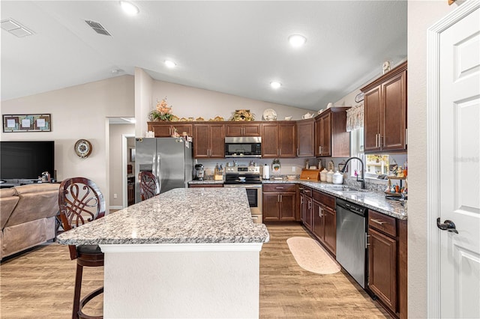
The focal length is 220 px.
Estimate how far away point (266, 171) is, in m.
5.156
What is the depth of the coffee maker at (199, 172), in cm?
505.9
